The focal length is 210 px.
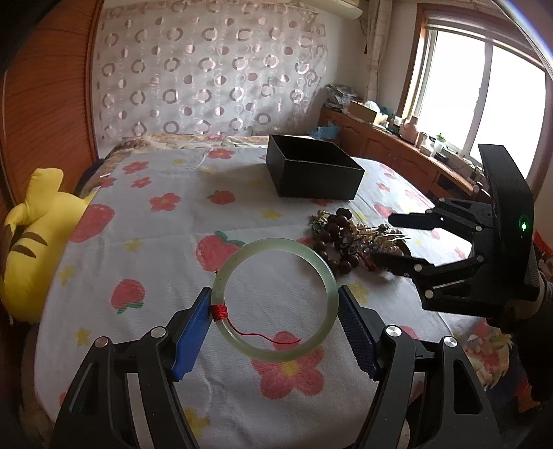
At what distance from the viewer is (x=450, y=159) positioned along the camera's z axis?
1.18 m

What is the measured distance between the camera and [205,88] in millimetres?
1550

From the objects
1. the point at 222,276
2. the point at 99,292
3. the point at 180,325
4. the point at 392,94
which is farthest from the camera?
the point at 392,94

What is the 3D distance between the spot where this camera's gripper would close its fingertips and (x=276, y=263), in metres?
0.08

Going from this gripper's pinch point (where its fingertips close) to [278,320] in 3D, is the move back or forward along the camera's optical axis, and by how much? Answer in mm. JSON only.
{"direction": "forward", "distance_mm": 30}

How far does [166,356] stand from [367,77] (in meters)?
2.52

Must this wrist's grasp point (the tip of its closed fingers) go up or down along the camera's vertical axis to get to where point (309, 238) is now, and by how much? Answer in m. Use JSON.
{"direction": "up", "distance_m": 0.031}

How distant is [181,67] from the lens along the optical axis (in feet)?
4.30

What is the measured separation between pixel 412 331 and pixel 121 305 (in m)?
0.27

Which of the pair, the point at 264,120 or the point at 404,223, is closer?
the point at 404,223

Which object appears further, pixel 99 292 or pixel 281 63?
pixel 281 63

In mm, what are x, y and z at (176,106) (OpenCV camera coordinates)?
(-925, -1193, 1558)

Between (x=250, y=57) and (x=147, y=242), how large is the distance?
2091 millimetres

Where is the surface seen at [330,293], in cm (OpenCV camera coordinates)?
(3.0, 3.2, 11.1)

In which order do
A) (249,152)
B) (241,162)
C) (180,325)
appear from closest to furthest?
(180,325)
(241,162)
(249,152)

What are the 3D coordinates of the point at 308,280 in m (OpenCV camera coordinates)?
(0.030, 0.043, 0.196)

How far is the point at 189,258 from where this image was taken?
0.19 meters

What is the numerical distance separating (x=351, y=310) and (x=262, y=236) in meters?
0.15

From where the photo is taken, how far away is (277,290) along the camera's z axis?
0.18m

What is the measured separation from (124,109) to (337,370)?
2.28 m

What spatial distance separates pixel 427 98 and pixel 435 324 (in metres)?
2.21

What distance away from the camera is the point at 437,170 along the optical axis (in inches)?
41.48

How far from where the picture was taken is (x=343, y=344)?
15.0 centimetres

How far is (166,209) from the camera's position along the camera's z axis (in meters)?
0.24

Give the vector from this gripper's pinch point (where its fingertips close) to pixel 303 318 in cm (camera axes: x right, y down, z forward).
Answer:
(2.3, 3.4, 3.4)

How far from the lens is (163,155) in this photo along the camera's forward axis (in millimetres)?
363
